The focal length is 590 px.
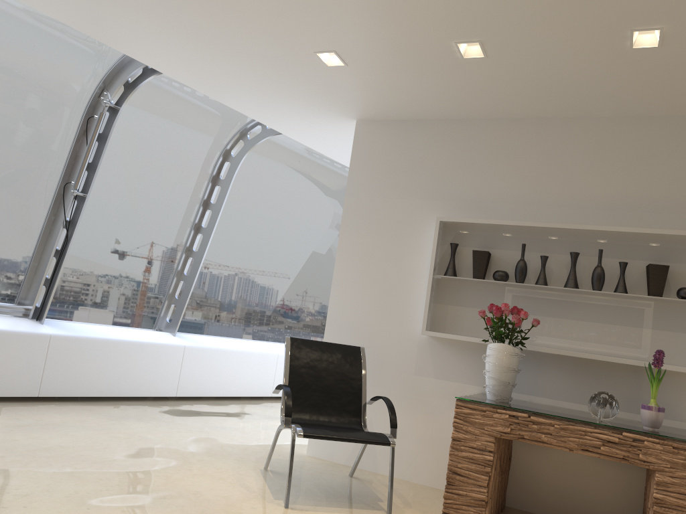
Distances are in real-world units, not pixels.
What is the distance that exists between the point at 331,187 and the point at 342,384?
435 cm

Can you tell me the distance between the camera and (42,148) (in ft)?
17.8

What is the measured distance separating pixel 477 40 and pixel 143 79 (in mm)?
3141

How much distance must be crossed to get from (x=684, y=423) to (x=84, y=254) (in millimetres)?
5442

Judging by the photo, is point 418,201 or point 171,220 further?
point 171,220

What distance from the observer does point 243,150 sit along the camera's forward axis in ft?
21.9

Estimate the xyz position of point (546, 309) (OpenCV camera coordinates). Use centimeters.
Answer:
(143, 37, 418)

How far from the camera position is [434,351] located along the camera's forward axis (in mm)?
4626

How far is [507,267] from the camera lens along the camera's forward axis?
14.2 feet

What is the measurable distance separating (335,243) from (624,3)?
6128 mm

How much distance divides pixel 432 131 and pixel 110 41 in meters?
2.58

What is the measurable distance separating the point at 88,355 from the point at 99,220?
136 centimetres

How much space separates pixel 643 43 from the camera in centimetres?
335

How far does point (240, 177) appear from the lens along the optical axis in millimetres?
7162

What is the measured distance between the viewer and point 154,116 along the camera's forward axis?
19.9 ft

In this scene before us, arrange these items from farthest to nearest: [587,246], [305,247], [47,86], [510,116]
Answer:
[305,247] → [47,86] → [510,116] → [587,246]

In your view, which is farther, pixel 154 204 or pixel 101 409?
pixel 154 204

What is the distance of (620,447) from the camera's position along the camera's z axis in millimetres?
3324

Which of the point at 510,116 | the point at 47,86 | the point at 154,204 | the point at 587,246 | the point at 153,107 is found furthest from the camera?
the point at 154,204

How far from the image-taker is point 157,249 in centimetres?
666

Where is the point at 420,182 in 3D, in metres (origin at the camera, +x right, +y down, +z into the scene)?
(0.64, -0.62, 4.91)

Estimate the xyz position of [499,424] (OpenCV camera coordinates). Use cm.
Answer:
(95, 102, 360)

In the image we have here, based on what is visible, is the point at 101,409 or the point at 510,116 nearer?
the point at 510,116
